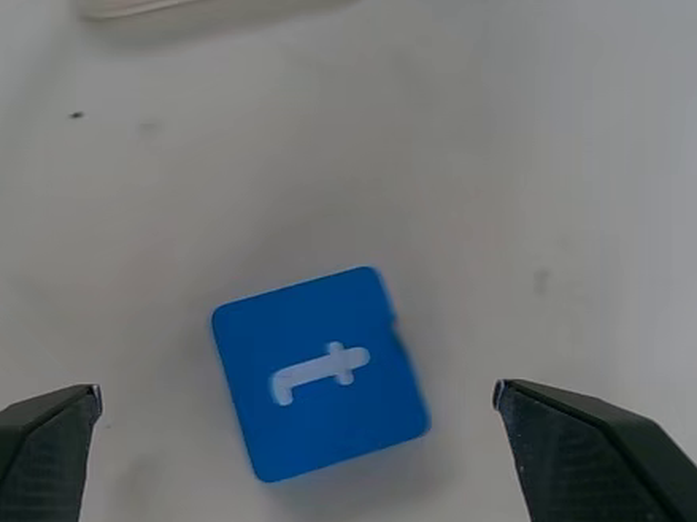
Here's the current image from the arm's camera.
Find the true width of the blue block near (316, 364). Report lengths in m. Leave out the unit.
0.031

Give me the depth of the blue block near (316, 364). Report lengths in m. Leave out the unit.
0.108

